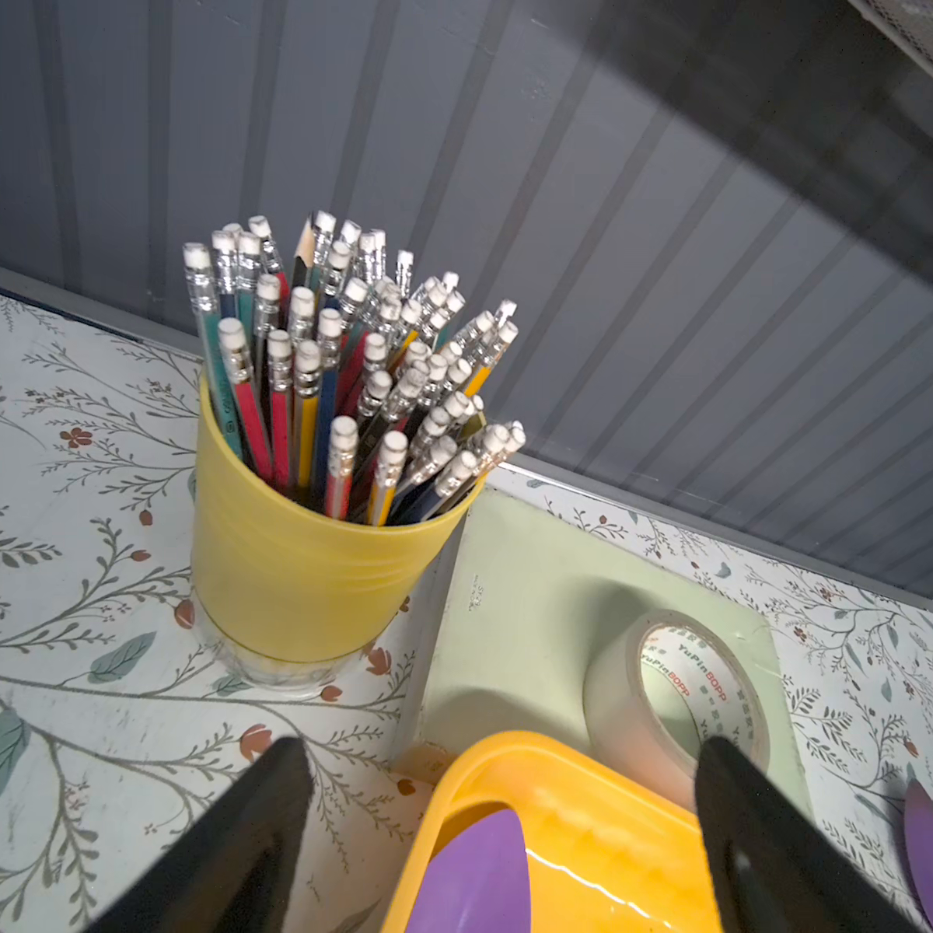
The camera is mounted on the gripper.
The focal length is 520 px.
### Up or down in my own frame, to aim at the pointed purple trowel at <476, 882>? Answer in a sentence.
The gripper should go down.

### Current distance from fingertips to the yellow pencil cup at <305, 581>? Tell me briefly.
Roughly 123 mm.

### Please estimate how far the pointed purple trowel at <476, 882> lies ahead of the gripper tips along its pointing axis. Tell me briefly.
60 mm.

